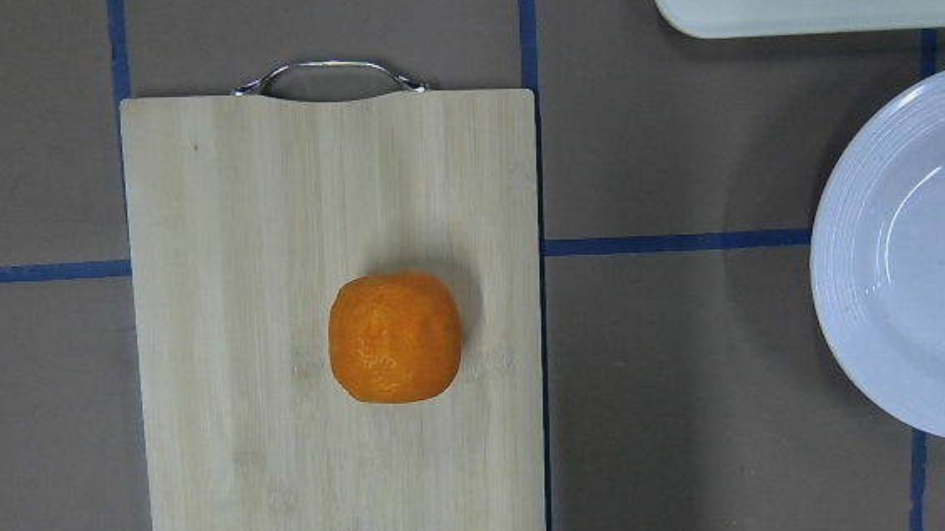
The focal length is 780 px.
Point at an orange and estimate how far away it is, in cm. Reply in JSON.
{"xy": [396, 324], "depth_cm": 41.4}
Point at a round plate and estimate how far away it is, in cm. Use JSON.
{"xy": [935, 220], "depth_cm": 47.3}
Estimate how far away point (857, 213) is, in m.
0.451
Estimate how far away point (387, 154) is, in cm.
45.0
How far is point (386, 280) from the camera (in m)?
0.430
